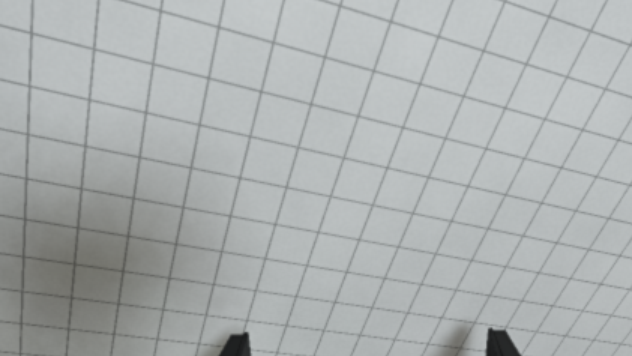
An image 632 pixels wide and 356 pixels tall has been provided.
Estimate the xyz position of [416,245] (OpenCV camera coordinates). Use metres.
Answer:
(0.026, 0.017, 0.143)

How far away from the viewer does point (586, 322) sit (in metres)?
0.162

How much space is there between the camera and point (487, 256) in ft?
0.479

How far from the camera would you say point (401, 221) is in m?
0.139

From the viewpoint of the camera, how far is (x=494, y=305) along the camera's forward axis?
0.510 feet

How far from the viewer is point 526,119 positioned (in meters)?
0.127

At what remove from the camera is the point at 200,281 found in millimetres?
144

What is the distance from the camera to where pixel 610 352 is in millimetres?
170

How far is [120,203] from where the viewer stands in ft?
0.430

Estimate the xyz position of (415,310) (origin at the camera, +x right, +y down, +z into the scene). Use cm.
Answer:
(2.7, 3.6, 15.4)

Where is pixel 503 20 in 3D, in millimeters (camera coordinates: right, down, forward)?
(38, -32, 115)

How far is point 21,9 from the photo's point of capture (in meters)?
0.110
